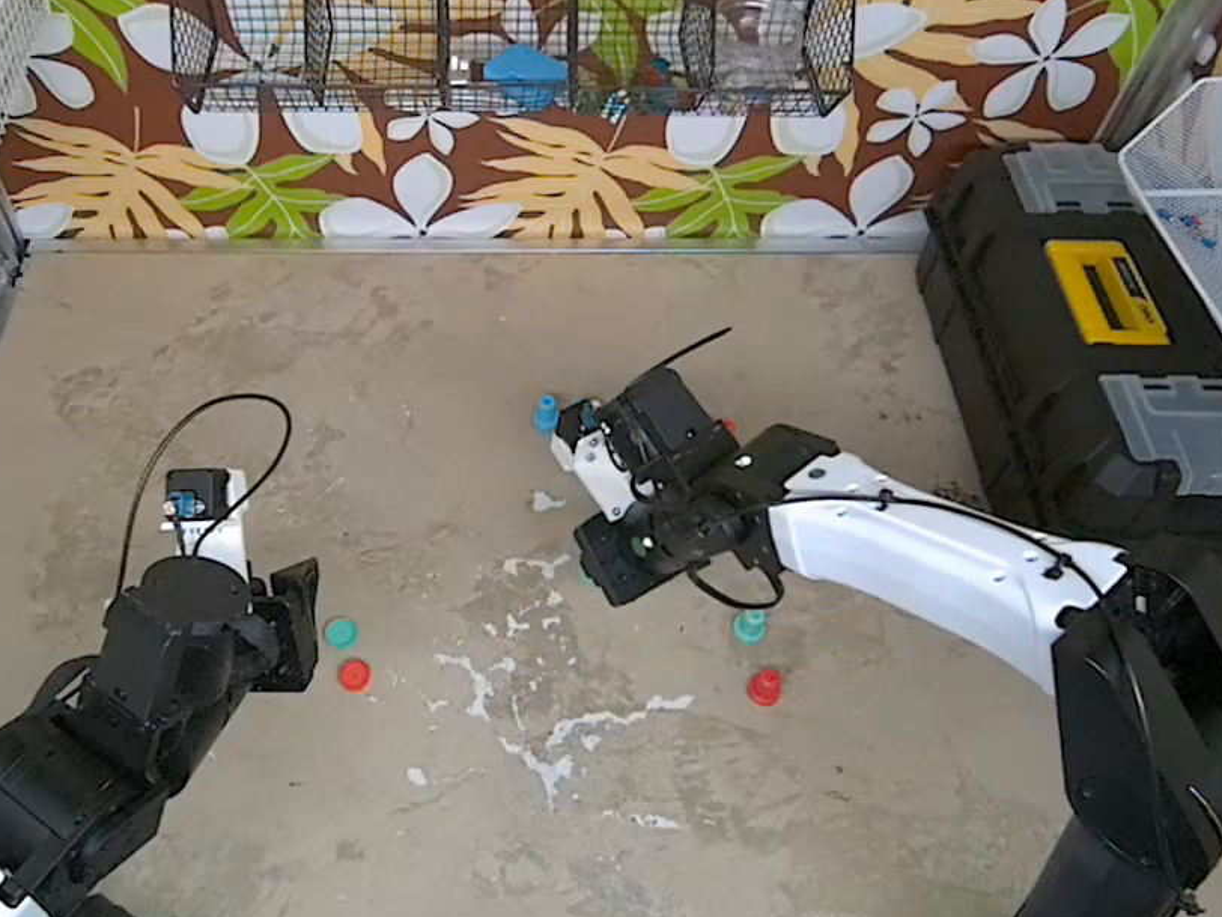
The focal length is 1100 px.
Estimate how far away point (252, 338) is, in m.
1.155
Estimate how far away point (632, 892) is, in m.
0.818
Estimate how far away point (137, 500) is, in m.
0.540
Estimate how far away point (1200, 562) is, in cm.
49.6
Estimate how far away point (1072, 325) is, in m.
0.937
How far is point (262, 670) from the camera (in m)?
0.672
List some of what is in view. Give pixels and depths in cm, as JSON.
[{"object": "blue object in basket", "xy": [527, 73], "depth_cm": 96.5}]
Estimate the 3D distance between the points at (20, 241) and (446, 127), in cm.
50.9
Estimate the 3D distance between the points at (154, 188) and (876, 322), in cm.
79.8
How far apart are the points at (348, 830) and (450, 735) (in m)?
0.107
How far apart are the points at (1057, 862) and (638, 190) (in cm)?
79.4
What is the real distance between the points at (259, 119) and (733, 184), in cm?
51.5
